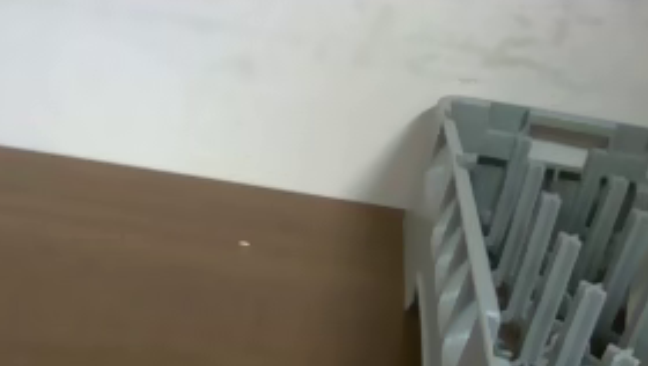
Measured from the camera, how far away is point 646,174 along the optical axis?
582mm

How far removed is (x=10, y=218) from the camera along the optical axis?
1.662 feet

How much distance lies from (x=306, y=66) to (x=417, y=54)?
83mm

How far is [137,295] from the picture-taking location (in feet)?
1.46

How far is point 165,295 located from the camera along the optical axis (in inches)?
17.69

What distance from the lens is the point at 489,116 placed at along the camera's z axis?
0.57 metres

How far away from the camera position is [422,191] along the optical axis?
1.753 ft

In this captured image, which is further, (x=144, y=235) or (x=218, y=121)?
(x=218, y=121)

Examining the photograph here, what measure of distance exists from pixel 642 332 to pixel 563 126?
20.3 cm

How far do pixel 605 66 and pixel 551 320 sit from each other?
0.787 ft

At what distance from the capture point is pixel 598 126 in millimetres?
579

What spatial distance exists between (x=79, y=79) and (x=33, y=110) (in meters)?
0.05

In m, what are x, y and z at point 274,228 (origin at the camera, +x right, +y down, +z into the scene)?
(-0.037, 0.034, 0.555)

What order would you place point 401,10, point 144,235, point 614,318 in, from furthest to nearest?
1. point 401,10
2. point 144,235
3. point 614,318

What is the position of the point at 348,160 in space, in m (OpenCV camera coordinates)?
(0.018, -0.016, 0.609)

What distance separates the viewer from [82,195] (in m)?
0.55

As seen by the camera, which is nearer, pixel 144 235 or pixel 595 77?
pixel 144 235

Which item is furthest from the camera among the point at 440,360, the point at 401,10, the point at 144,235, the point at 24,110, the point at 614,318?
the point at 24,110

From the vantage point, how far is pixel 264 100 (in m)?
0.59

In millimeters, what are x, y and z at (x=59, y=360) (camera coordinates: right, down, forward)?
(-138, 92, 377)

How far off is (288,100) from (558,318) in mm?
261

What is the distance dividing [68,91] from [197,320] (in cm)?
25.8

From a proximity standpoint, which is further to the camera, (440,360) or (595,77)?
(595,77)
